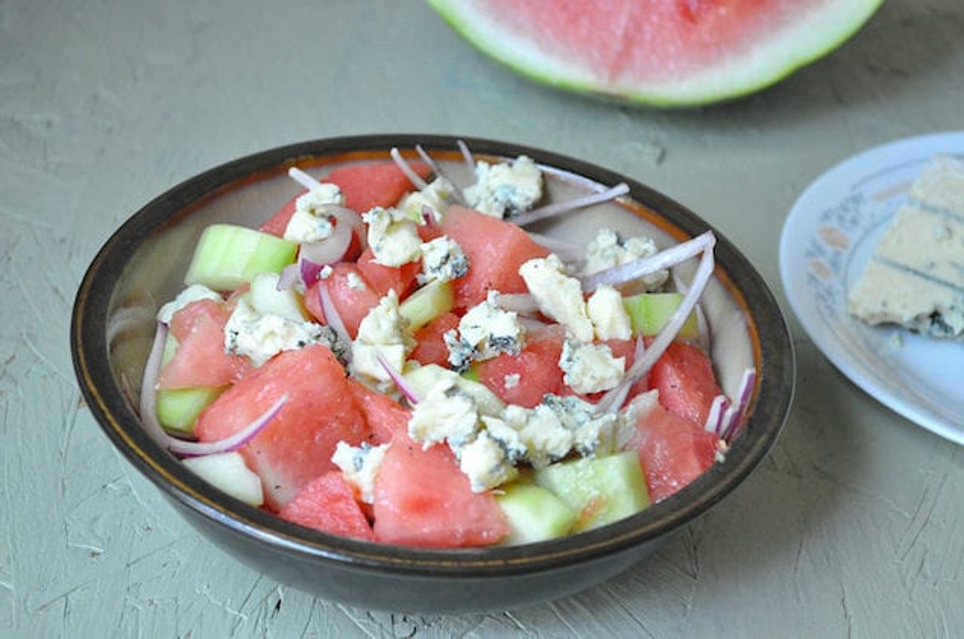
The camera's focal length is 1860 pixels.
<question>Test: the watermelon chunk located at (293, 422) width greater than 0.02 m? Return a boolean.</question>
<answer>true</answer>
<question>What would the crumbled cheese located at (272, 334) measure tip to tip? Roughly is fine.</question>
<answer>0.03 m</answer>
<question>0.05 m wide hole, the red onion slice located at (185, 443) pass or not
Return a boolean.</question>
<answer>true</answer>
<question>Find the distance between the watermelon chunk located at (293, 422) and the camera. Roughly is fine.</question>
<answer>0.49 m</answer>
